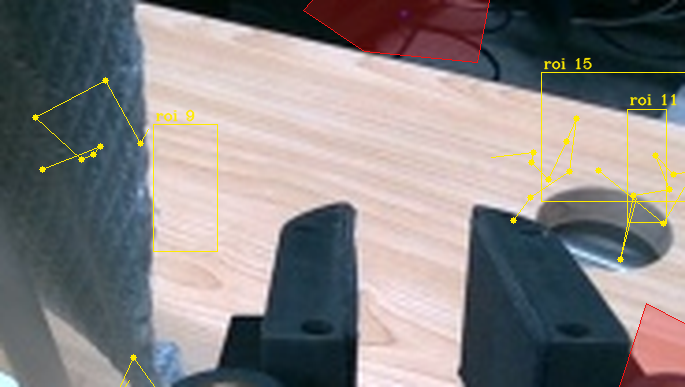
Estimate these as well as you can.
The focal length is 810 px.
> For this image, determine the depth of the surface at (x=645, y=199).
roughly 31.6cm
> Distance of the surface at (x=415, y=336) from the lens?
roughly 26.2cm
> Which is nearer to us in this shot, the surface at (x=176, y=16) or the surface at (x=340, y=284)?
the surface at (x=340, y=284)
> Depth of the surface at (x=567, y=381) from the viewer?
roughly 7.4cm
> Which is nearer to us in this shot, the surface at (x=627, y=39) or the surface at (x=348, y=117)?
the surface at (x=348, y=117)
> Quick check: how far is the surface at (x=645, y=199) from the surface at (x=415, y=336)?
roughly 11.8cm
